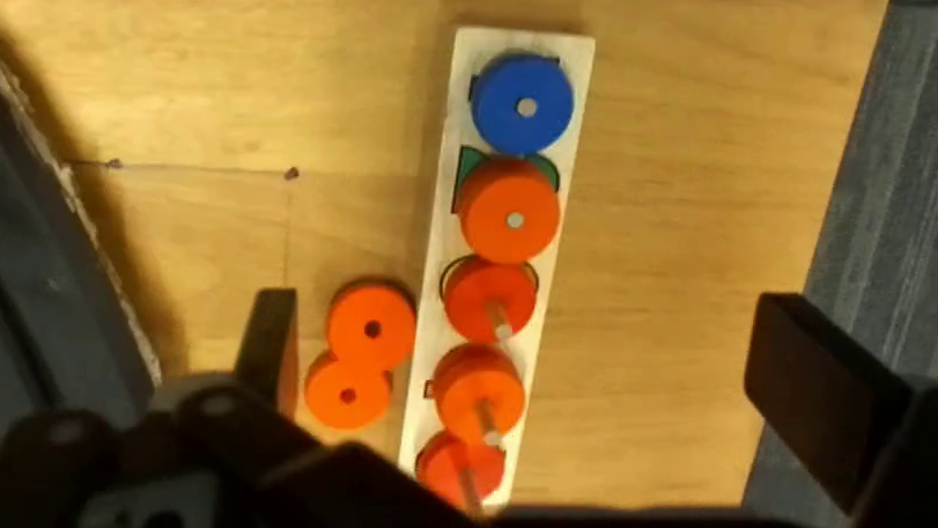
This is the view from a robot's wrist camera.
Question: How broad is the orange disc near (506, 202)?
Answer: ~3.8 cm

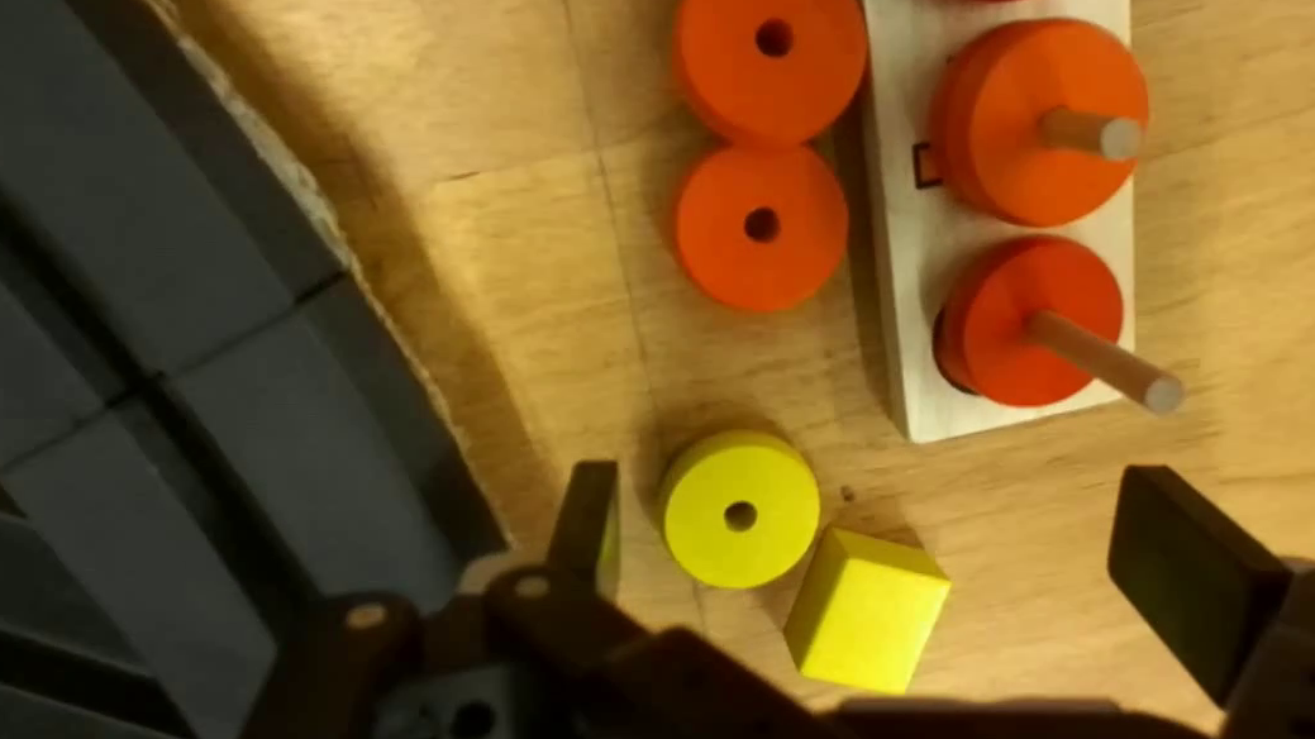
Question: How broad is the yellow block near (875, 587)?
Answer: ~3.2 cm

